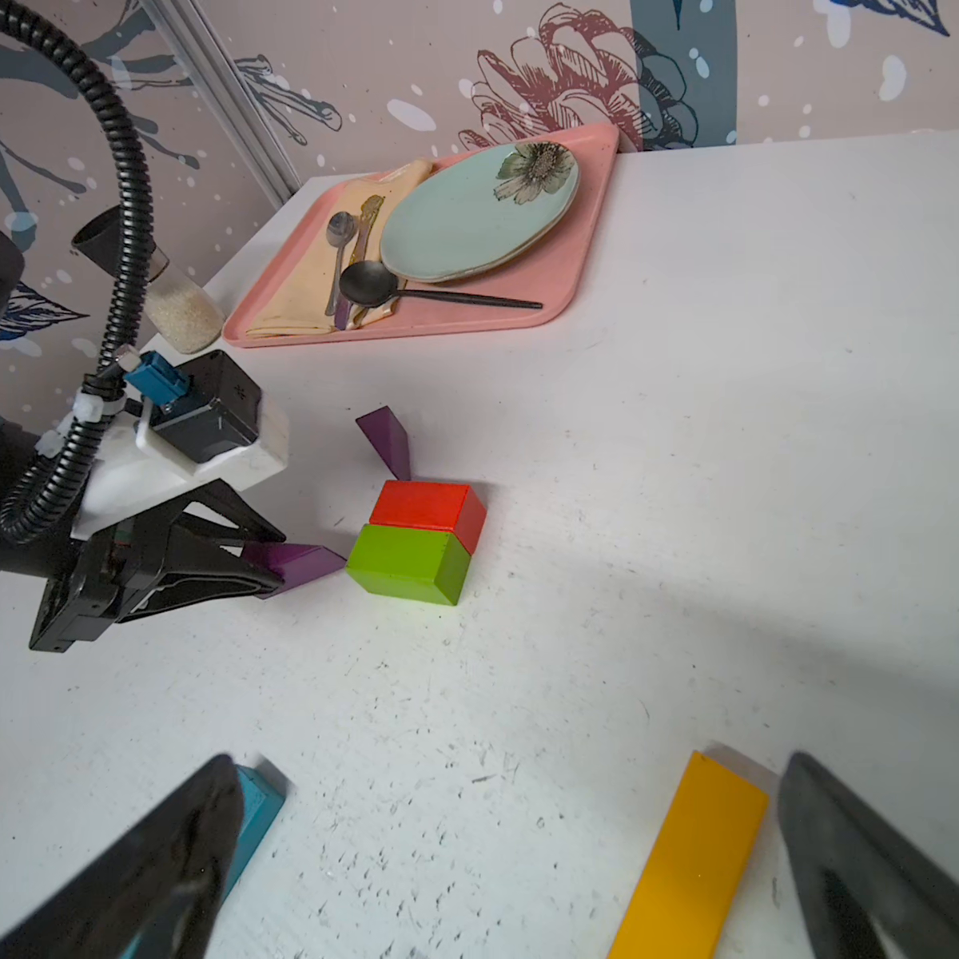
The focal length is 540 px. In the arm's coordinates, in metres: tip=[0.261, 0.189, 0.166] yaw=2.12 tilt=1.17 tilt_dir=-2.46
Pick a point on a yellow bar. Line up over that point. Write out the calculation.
Yellow bar: at (682, 901)
Going straight down, the gripper lands at: (629, 873)
Gap right in the image ≈ 0.019 m
Gap up in the image ≈ -0.009 m
Image right, in the arm's axes = (cos(yaw), sin(yaw)) = (cos(2.12), sin(2.12)) = (-0.522, 0.853)
Image up, in the arm's axes = (-sin(yaw), cos(yaw)) = (-0.853, -0.522)
Move = gap right · image right + gap up · image up = 0.019 · (-0.522, 0.853) + (-0.009) · (-0.853, -0.522) = (-0.002, 0.021) m
Goal = tip + move = (0.261, 0.189) + (-0.002, 0.021) = (0.259, 0.210) m
Distance to move = √((-0.002)² + 0.021²) = 0.021 m
Lined up before moving (within 0.02 m)? 0.021 ≥ 0.02, so no
